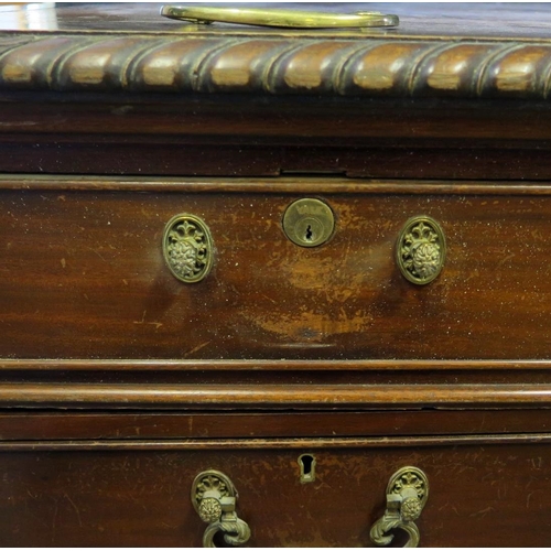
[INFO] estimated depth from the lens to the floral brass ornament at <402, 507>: 61.5 centimeters
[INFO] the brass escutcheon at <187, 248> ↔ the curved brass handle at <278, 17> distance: 14.8 centimeters
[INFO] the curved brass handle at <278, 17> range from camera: 57.2 centimeters
